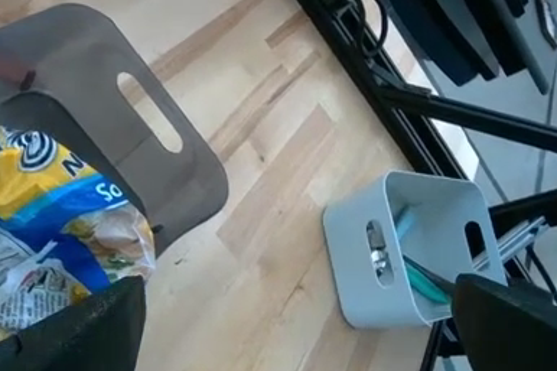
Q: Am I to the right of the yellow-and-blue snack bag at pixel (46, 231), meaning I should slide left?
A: Yes.
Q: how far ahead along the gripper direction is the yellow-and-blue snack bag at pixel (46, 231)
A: About 7.6 cm.
